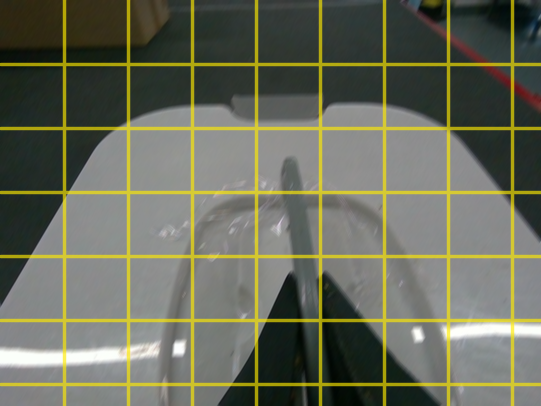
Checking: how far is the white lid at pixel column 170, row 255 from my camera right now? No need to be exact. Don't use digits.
Fourteen centimetres
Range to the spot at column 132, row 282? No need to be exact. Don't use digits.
Thirteen centimetres
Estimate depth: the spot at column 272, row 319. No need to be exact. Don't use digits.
Eight centimetres
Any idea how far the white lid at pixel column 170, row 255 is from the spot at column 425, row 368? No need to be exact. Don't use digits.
Ten centimetres
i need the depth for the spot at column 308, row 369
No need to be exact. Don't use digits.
Seven centimetres
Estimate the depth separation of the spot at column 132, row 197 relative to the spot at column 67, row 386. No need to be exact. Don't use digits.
Six centimetres
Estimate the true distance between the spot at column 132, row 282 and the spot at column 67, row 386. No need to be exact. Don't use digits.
Four centimetres
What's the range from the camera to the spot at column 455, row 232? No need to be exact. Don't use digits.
Fifteen centimetres
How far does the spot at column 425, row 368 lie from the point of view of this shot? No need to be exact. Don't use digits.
Eleven centimetres
